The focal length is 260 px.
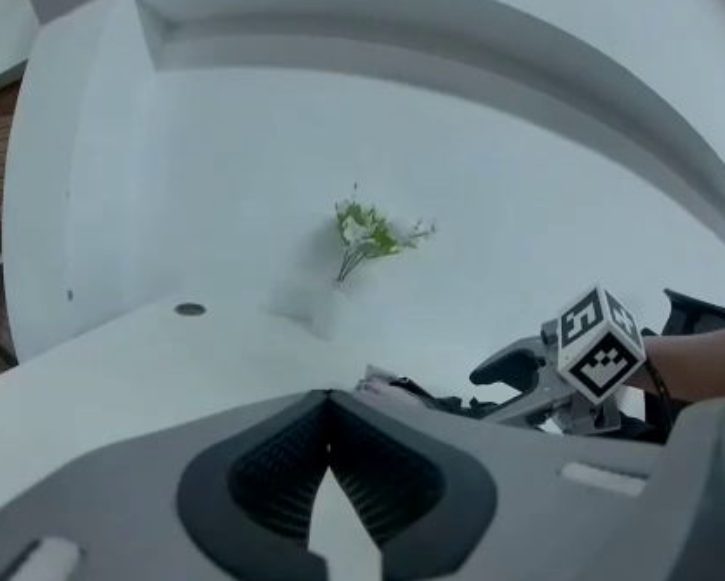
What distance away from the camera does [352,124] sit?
49.2 cm

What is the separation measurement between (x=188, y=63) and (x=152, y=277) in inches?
22.52

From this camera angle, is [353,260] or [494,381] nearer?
[494,381]

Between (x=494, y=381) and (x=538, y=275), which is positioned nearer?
(x=494, y=381)

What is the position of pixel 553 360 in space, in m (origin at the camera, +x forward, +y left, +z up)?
(0.254, -0.205, -0.078)

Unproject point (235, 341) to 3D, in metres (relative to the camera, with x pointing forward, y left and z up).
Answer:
(0.441, 0.228, -0.098)

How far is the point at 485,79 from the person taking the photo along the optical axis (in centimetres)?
47.2

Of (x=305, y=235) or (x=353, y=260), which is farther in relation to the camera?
(x=305, y=235)

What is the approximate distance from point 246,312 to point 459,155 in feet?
1.942

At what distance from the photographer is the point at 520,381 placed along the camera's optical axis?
0.325 m

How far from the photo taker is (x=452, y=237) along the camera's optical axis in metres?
0.565

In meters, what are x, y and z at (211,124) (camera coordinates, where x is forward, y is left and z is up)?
(0.471, 0.343, 0.383)

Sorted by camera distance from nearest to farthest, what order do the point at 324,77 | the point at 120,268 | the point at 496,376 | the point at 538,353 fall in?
the point at 538,353 → the point at 496,376 → the point at 324,77 → the point at 120,268

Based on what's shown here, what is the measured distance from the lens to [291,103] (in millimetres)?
472

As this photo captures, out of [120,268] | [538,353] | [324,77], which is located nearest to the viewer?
[538,353]

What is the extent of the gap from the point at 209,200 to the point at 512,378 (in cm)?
66.7

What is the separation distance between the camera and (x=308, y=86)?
0.463 metres

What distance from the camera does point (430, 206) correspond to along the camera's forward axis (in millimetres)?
545

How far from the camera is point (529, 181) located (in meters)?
0.538

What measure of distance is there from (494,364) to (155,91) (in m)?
0.932

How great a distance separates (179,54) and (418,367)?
0.944 meters

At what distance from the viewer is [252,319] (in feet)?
1.778

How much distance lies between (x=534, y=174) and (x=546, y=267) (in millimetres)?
222
